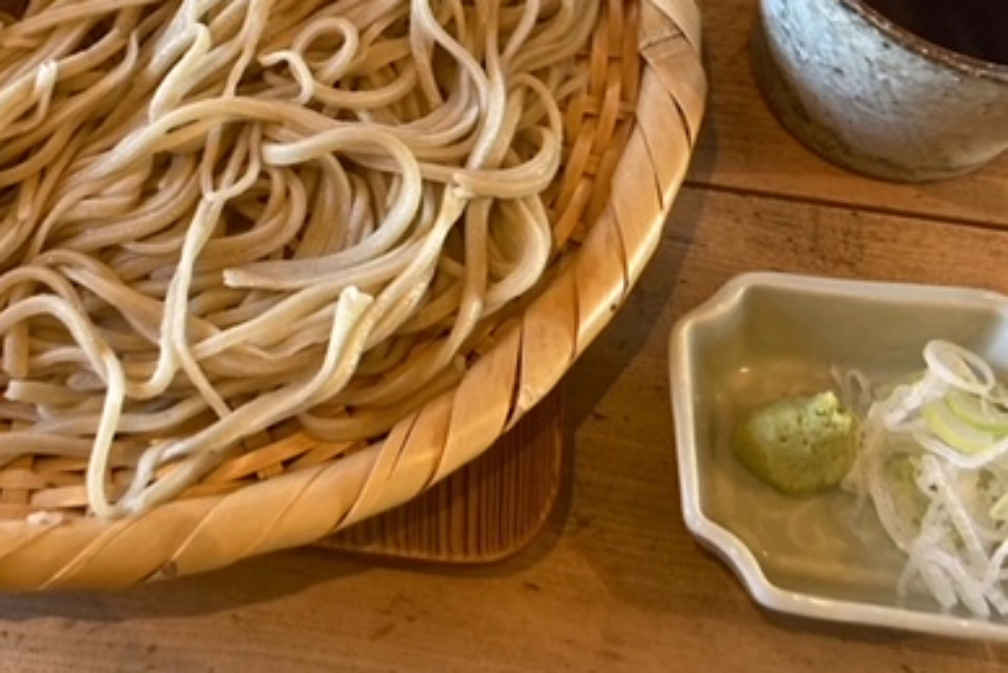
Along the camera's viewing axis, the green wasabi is 318 millimetres out.
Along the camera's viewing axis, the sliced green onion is 314 millimetres out.
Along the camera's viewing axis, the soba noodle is 343 millimetres out.
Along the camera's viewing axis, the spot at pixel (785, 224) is 363 millimetres out.
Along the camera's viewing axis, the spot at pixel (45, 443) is 313 millimetres out.
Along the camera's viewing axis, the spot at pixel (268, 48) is 349 millimetres out.
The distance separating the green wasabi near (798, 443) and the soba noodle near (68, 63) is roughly 139 millimetres.
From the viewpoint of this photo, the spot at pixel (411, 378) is 319 millimetres away.
